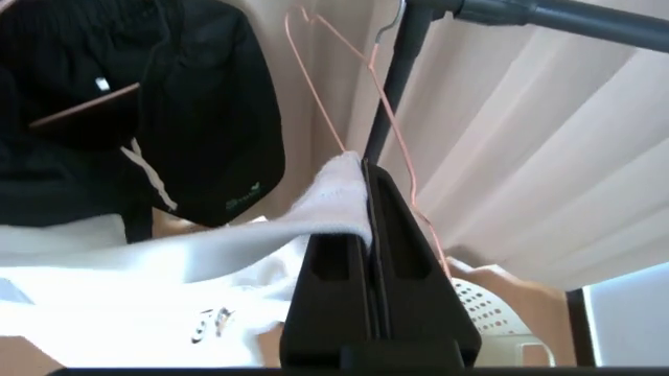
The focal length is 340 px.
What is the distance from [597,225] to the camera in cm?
92.0

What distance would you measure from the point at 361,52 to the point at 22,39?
1.482ft

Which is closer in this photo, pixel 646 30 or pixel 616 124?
pixel 646 30

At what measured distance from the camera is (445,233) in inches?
45.06

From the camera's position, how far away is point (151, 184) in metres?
0.548

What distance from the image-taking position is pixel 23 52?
0.362 m

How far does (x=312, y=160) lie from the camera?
3.018 feet

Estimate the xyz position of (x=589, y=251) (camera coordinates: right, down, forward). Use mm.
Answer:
(813, 206, 1058)

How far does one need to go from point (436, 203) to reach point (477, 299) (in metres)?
0.360

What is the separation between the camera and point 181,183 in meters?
0.578

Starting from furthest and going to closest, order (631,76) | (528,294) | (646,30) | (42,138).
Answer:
(528,294) > (631,76) > (42,138) > (646,30)

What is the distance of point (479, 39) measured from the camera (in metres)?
0.535

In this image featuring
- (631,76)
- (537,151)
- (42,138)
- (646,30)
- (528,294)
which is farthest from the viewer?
(528,294)

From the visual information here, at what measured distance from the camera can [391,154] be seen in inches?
33.09

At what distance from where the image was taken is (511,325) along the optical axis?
1.005 metres

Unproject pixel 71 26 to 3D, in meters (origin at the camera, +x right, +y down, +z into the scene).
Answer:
(-0.290, -0.177, 0.373)

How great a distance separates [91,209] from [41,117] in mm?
170

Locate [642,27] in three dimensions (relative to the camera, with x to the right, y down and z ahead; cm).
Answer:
(20.4, -10.4, 22.1)

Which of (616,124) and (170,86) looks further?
(616,124)

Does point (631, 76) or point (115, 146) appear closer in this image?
point (115, 146)

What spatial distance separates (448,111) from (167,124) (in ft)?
1.674

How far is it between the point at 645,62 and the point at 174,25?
2.234ft

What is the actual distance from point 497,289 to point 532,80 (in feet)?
3.508
